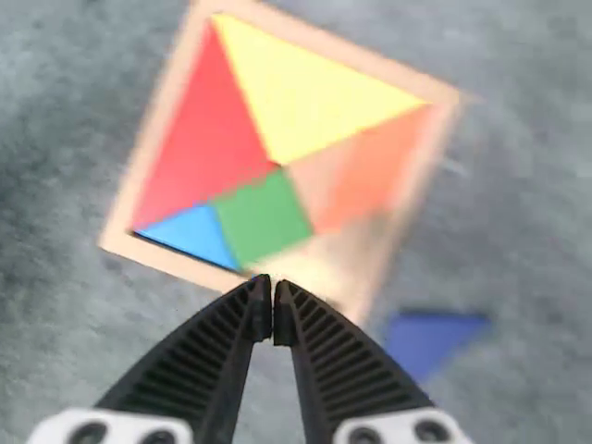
### For this image, determine the depth of pixel 483,274.
(A) 341 mm
(B) 195 mm
(B) 195 mm

### Would you say pixel 63,327 sits under 100 mm away from the camera?
(A) Yes
(B) No
(B) No

### I want to know how far pixel 85,376 is from the camera.
(A) 194 mm
(B) 395 mm
(A) 194 mm

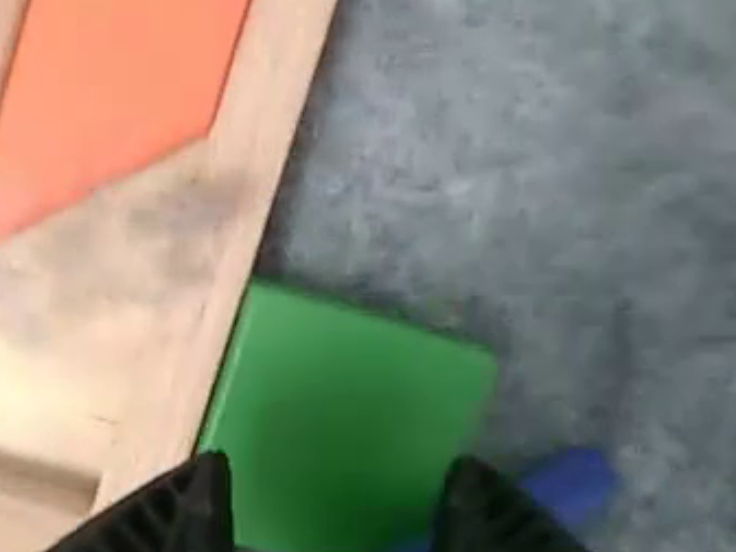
### For this image, determine the depth of pixel 656,364.
(A) 248 mm
(B) 146 mm
(B) 146 mm

### Would you say pixel 235,7 sits under 75 mm away from the camera?
(A) Yes
(B) No
(B) No

### I want to know how far pixel 649,509 is from the camera.
(A) 660 mm
(B) 148 mm
(C) 313 mm
(D) 70 mm
(B) 148 mm

